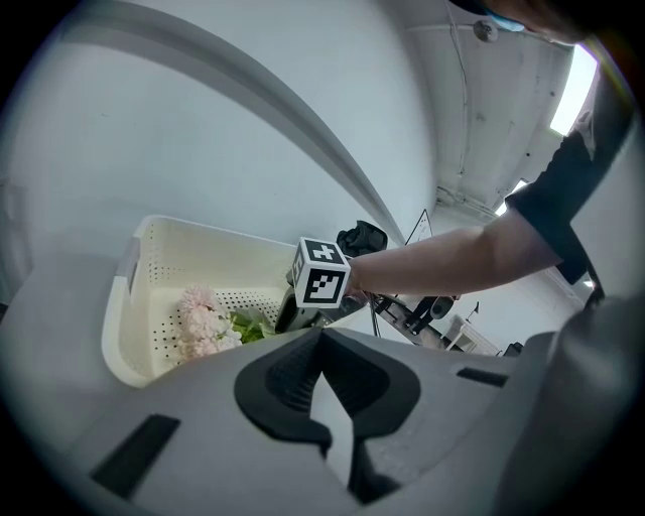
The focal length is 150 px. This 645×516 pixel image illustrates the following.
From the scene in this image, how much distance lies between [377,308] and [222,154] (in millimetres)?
1476

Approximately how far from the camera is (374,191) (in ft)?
4.603

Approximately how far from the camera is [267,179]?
0.817 m

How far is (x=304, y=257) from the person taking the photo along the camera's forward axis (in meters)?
0.193

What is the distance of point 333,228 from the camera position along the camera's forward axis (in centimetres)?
142.2

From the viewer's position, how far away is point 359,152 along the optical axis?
3.220 ft

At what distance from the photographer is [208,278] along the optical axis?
0.274 meters

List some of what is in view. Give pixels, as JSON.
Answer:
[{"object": "basket", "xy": [125, 302]}]

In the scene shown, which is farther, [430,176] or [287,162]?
[430,176]

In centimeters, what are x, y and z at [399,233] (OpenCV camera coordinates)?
(134.1, -41.1, 251.1)

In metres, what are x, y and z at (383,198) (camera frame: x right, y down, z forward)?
(0.638, -0.626, 1.505)

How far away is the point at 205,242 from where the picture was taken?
0.244 meters

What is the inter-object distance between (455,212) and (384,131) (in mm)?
3824

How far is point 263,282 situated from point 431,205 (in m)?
4.278

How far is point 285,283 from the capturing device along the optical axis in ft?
1.426

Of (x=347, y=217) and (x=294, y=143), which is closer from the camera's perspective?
(x=294, y=143)

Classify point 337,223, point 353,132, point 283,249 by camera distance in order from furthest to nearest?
point 337,223, point 353,132, point 283,249

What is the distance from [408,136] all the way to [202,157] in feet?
6.248
